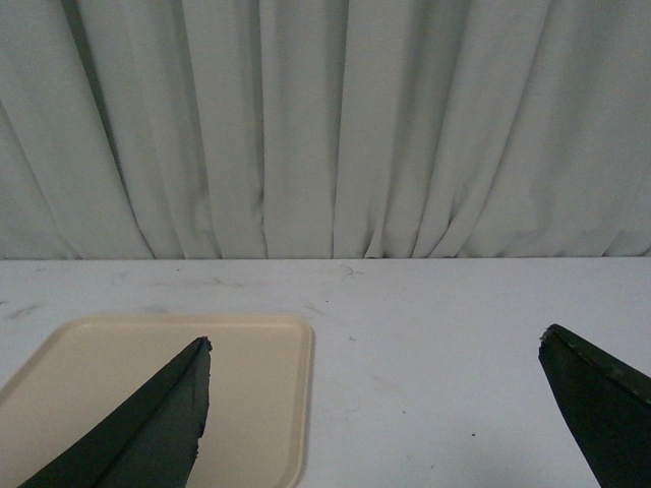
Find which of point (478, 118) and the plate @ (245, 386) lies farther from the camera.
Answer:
point (478, 118)
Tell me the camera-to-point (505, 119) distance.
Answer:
477 millimeters
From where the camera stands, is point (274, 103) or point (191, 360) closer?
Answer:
point (191, 360)
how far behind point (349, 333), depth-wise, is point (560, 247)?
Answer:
130 millimeters
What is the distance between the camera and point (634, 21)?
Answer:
426 millimeters
